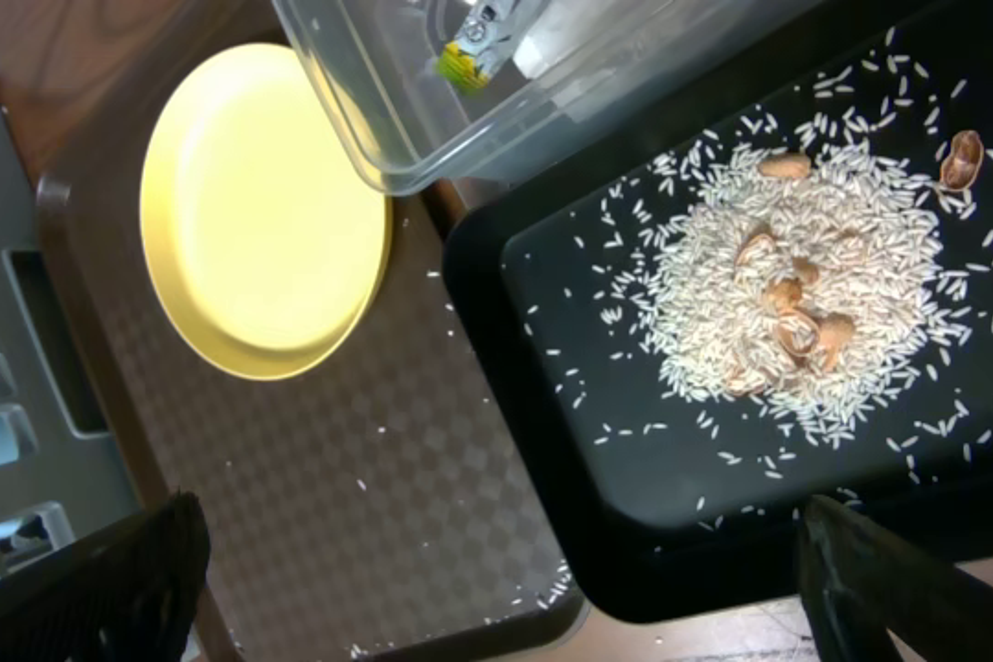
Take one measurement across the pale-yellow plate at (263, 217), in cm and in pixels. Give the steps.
Real span ≈ 17.8 cm
Opposite edges: (173, 94), (333, 348)
Span in the image = √((333 - 173)² + (348 - 94)²) = 300 px
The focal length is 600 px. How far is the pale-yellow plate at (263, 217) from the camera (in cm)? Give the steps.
Distance from the camera = focal length · real span / span in the image = 600 · 17.8 / 300 = 35.6 cm
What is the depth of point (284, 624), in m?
0.385
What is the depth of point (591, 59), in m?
0.171
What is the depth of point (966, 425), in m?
0.219
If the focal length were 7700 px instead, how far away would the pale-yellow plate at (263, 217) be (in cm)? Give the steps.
Distance from the camera = focal length · real span / span in the image = 7700 · 17.8 / 300 = 456.9 cm
